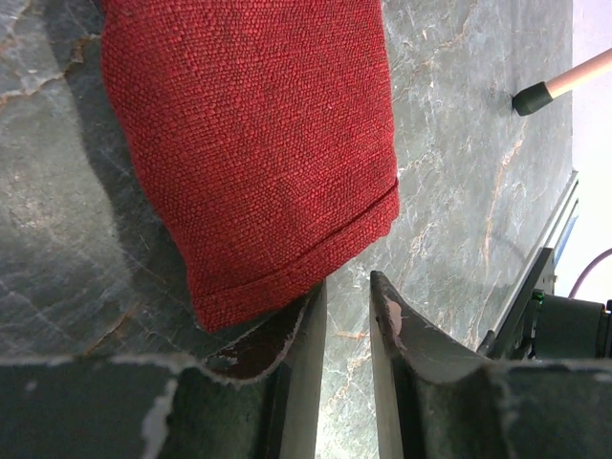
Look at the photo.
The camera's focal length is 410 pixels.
<question>For this image, determine the depth of the spot at x=214, y=344. Give it in cm. Round it.</question>
<answer>12 centimetres or so.</answer>
<question>For this image, determine the depth of the spot at x=500, y=249. Give it in cm. Round it.</question>
<answer>32 centimetres or so.</answer>
<question>For this image, determine the depth of the spot at x=436, y=95. Give it in cm. Round it.</question>
<answer>21 centimetres or so.</answer>
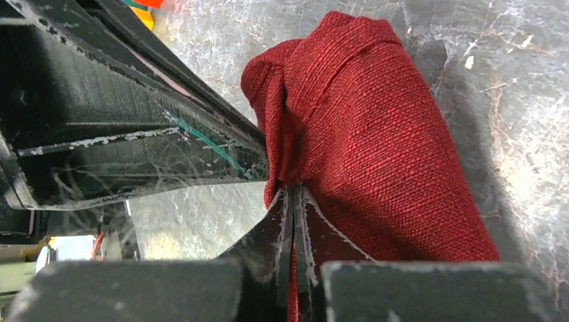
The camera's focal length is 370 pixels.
<question>For this image, determine the depth of the spot at x=24, y=32. Give it in cm. Round it.</question>
<answer>11 centimetres or so.</answer>
<question>For this image, determine the depth of the spot at x=508, y=182. Give it in cm. Round it.</question>
<answer>10 centimetres or so.</answer>
<question>For this image, determine the depth of the spot at x=221, y=49. Give it in cm. Round it.</question>
<answer>25 centimetres or so.</answer>
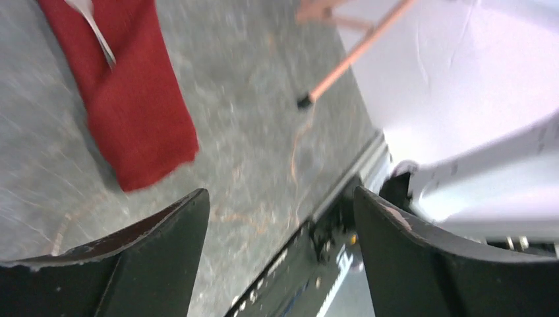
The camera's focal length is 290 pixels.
<question>For this image, determine the depth of the spot at x=316, y=277. Give it in cm. Round it.</question>
<answer>43 centimetres or so.</answer>
<question>For this image, determine the depth of the spot at x=22, y=76. Give it in cm. Round it.</question>
<answer>21 centimetres or so.</answer>
<question>For this image, determine the depth of the spot at x=213, y=286. Give it in cm. Round it.</question>
<answer>30 centimetres or so.</answer>
